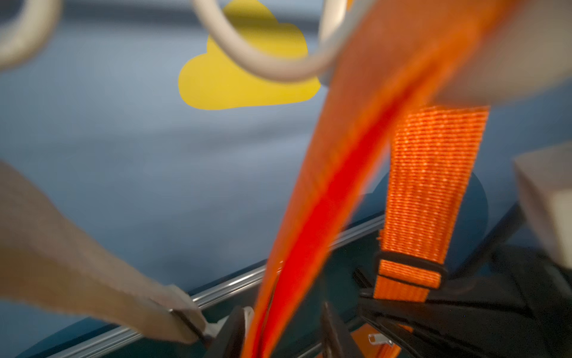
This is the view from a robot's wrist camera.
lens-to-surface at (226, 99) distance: 321 mm.
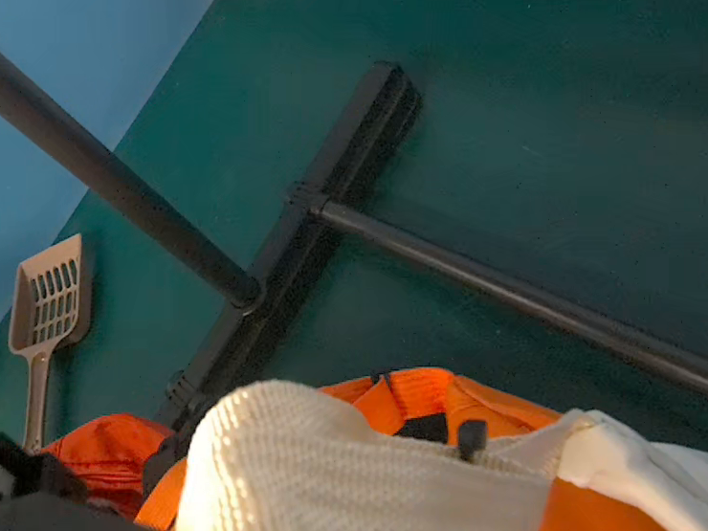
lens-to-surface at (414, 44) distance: 552 mm.
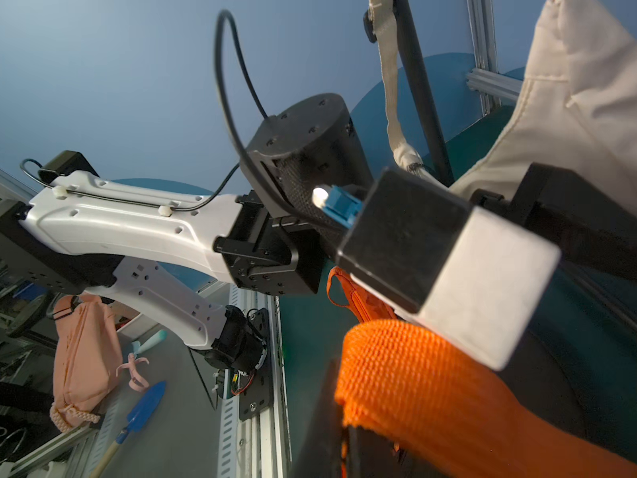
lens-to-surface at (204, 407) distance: 597 mm.
